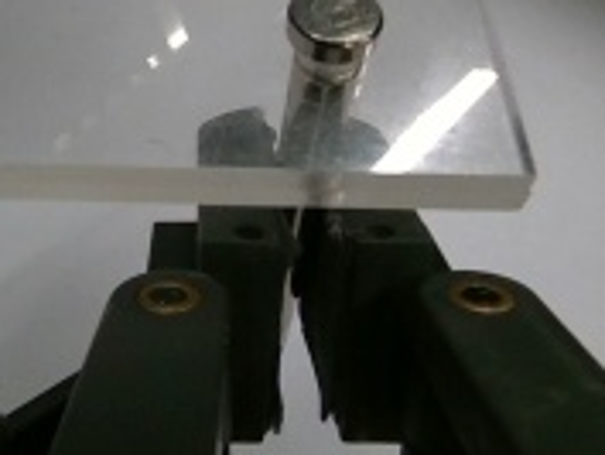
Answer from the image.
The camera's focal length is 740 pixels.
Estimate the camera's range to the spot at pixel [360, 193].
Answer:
approximately 3.5 inches
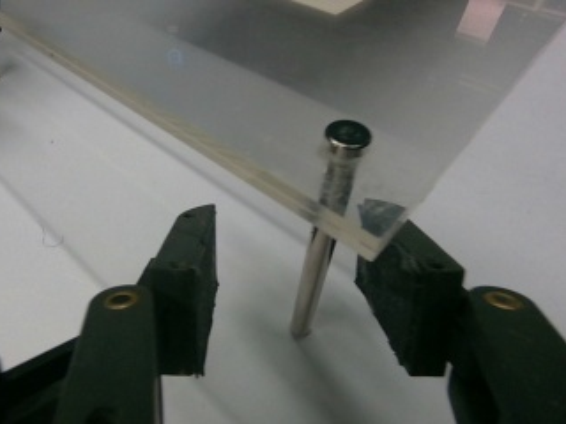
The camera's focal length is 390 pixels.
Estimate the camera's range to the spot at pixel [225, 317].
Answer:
approximately 4.7 inches
